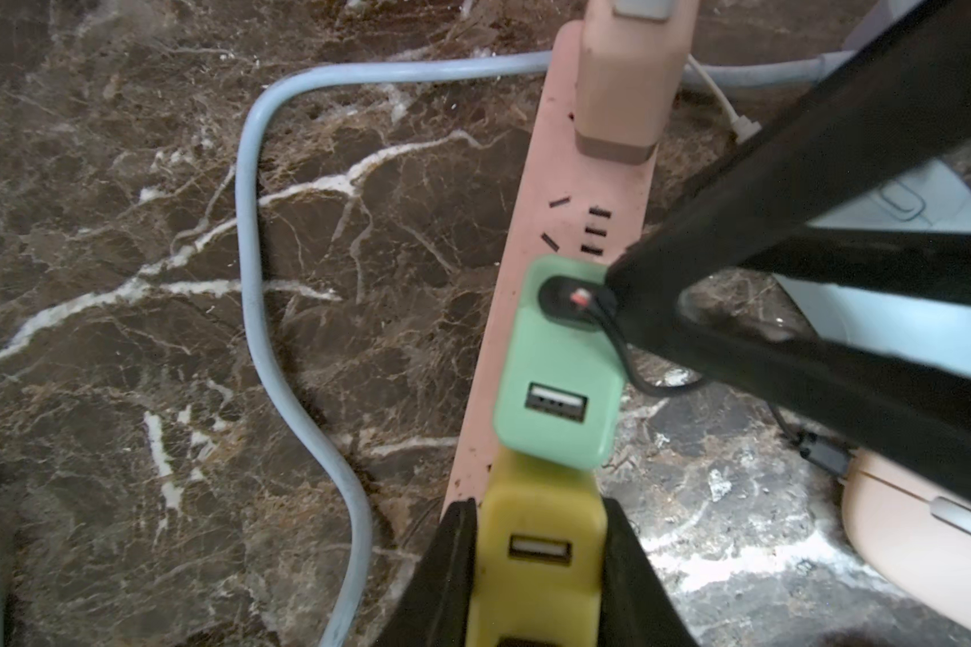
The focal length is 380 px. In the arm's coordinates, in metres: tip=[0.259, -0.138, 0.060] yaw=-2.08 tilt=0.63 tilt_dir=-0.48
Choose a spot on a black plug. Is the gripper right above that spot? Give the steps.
Black plug: pixel (567, 308)
Where the gripper would land: (530, 521)
Gap right in the picture ~ 0.009 m
Gap up in the picture ~ 0.046 m
Picture right, in the arm's axes = (cos(yaw), sin(yaw)) = (cos(-2.08), sin(-2.08)) = (-0.487, -0.873)
Picture up, in the arm's axes = (-sin(yaw), cos(yaw)) = (0.873, -0.487)
Move = gap right * picture right + gap up * picture up = 0.009 * (-0.487, -0.873) + 0.046 * (0.873, -0.487) = (0.036, -0.030) m
New position = tip + move = (0.259, -0.138) + (0.036, -0.030) = (0.295, -0.168) m
Length of the move = sqrt(0.036**2 + (-0.030)**2) = 0.047 m
Lined up (within 0.02 m)? 0.047 >= 0.02, so no
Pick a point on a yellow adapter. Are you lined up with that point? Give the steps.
Yellow adapter: pixel (535, 591)
Where the gripper would land: (530, 521)
Gap right in the picture ~ 0.002 m
Gap up in the picture ~ -0.005 m
Picture right, in the arm's axes = (cos(yaw), sin(yaw)) = (cos(-2.08), sin(-2.08)) = (-0.487, -0.873)
Picture up, in the arm's axes = (-sin(yaw), cos(yaw)) = (0.873, -0.487)
Move = gap right * picture right + gap up * picture up = 0.002 * (-0.487, -0.873) + (-0.005) * (0.873, -0.487) = (-0.005, 0.001) m
New position = tip + move = (0.259, -0.138) + (-0.005, 0.001) = (0.254, -0.137) m
Length of the move = sqrt((-0.005)**2 + 0.001**2) = 0.005 m
Lined up (within 0.02 m)? 0.005 < 0.02, so yes
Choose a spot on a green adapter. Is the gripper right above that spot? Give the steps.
Green adapter: pixel (556, 376)
Where the gripper would land: (530, 521)
Gap right in the picture ~ 0.007 m
Gap up in the picture ~ 0.033 m
Picture right, in the arm's axes = (cos(yaw), sin(yaw)) = (cos(-2.08), sin(-2.08)) = (-0.487, -0.873)
Picture up, in the arm's axes = (-sin(yaw), cos(yaw)) = (0.873, -0.487)
Move = gap right * picture right + gap up * picture up = 0.007 * (-0.487, -0.873) + 0.033 * (0.873, -0.487) = (0.025, -0.022) m
New position = tip + move = (0.259, -0.138) + (0.025, -0.022) = (0.284, -0.160) m
Length of the move = sqrt(0.025**2 + (-0.022)**2) = 0.033 m
Lined up (within 0.02 m)? 0.033 >= 0.02, so no
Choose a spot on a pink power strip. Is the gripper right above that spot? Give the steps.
Pink power strip: pixel (586, 216)
Where the gripper would land: (530, 521)
Gap right in the picture ~ 0.019 m
Gap up in the picture ~ 0.083 m
Picture right, in the arm's axes = (cos(yaw), sin(yaw)) = (cos(-2.08), sin(-2.08)) = (-0.487, -0.873)
Picture up, in the arm's axes = (-sin(yaw), cos(yaw)) = (0.873, -0.487)
Move = gap right * picture right + gap up * picture up = 0.019 * (-0.487, -0.873) + 0.083 * (0.873, -0.487) = (0.063, -0.057) m
New position = tip + move = (0.259, -0.138) + (0.063, -0.057) = (0.322, -0.195) m
Length of the move = sqrt(0.063**2 + (-0.057)**2) = 0.085 m
Lined up (within 0.02 m)? 0.085 >= 0.02, so no
